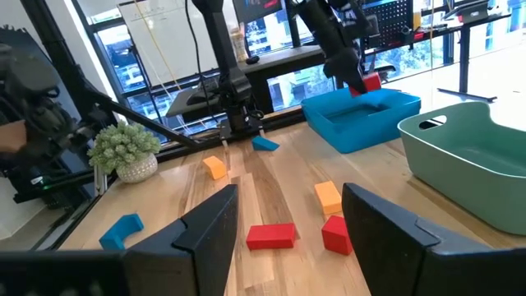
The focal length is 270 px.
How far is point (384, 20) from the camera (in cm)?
230.8
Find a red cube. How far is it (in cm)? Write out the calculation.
Position in the image: (337, 242)
Edges: (330, 217), (340, 252)
Size in pixels = sqrt((340 - 330)**2 + (252 - 217)**2) = 36 px
Physical size ~ 4.1 cm
Distance = focal length * physical size / size in pixels = 270 * 4.1 / 36 = 30.8 cm
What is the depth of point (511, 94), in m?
2.77
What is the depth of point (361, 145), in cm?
52.3
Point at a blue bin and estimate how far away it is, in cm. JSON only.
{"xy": [376, 114], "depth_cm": 49.9}
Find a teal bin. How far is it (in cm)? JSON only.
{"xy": [459, 169], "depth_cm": 29.0}
